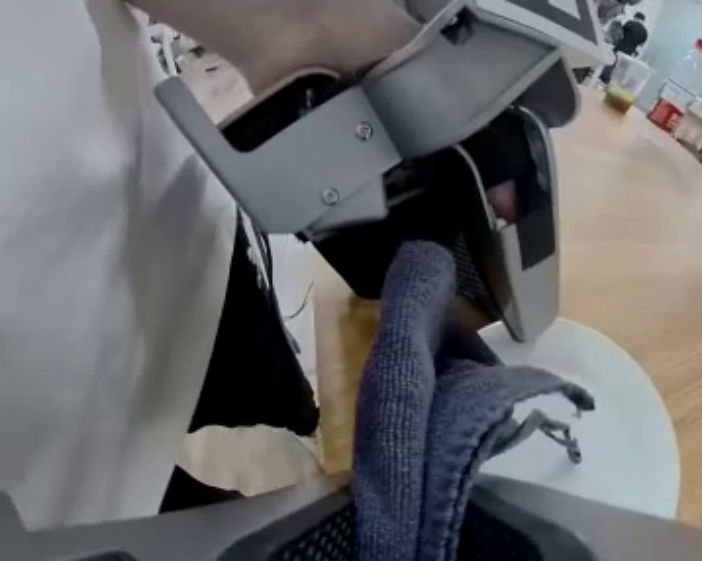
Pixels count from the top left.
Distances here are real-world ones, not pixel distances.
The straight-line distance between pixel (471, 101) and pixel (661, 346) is 0.22 metres.
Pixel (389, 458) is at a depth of 0.07 metres.
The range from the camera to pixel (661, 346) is 0.14 metres.
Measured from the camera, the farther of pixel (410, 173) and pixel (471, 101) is pixel (410, 173).
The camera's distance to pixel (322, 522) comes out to 0.06 metres.
